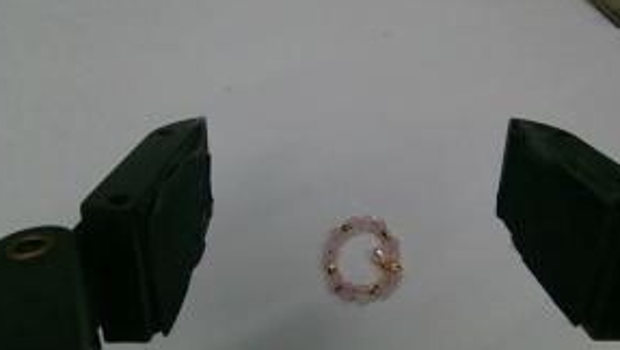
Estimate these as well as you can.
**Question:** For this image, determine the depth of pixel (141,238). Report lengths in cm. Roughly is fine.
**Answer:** roughly 7 cm

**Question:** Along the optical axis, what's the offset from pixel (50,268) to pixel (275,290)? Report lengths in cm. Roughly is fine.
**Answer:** roughly 8 cm

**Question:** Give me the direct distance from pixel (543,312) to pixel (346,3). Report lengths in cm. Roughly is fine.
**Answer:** roughly 16 cm

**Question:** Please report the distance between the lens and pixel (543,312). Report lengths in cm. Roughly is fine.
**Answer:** roughly 15 cm

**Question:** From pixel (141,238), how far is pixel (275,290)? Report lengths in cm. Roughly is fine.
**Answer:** roughly 8 cm

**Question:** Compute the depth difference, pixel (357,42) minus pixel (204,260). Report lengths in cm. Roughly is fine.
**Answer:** roughly 6 cm

